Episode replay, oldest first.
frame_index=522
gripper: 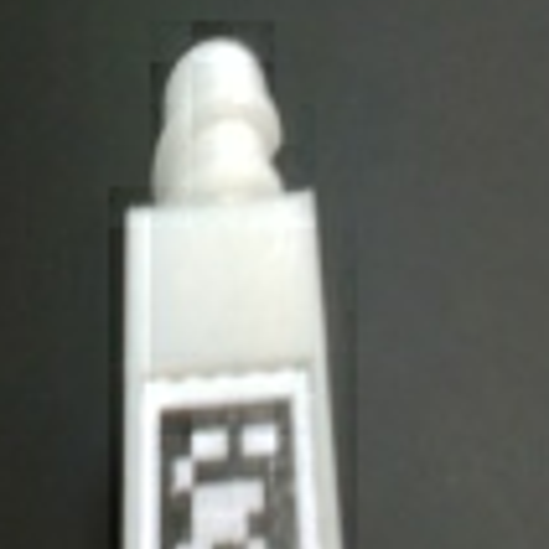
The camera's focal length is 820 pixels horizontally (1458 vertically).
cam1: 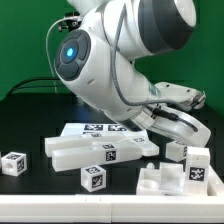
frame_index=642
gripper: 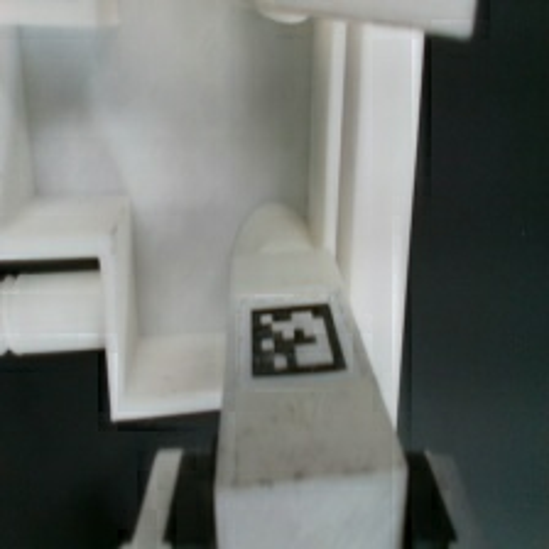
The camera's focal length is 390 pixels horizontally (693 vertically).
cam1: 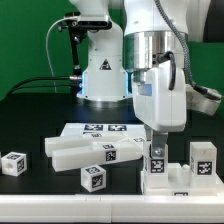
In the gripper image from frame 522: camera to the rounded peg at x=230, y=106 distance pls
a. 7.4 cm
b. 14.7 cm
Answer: b.
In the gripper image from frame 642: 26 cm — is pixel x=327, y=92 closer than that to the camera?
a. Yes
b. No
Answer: a.
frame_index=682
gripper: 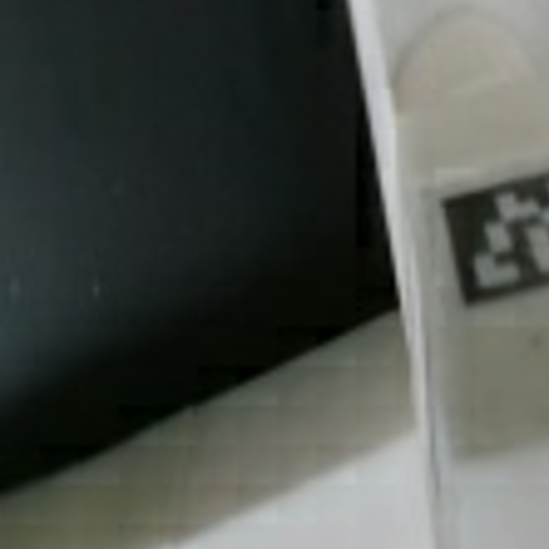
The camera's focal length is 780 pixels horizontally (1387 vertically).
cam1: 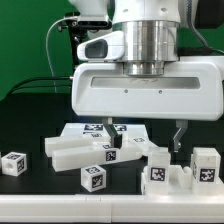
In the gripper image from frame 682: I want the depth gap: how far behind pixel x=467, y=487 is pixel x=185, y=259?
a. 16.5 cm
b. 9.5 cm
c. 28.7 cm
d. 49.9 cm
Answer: b.
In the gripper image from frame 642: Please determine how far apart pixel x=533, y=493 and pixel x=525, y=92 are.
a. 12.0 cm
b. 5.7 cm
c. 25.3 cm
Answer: a.
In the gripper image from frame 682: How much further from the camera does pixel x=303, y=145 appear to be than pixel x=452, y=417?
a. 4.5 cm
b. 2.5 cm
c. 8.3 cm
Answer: c.
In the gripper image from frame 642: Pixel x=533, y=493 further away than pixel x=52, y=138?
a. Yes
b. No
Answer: a.
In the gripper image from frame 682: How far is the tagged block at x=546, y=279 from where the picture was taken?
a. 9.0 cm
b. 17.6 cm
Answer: a.
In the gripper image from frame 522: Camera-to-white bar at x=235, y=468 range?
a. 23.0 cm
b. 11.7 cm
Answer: b.
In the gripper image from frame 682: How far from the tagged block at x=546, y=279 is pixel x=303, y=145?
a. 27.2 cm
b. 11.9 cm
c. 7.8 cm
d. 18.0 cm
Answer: c.
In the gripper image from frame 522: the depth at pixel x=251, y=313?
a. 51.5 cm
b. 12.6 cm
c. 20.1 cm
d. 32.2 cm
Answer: b.
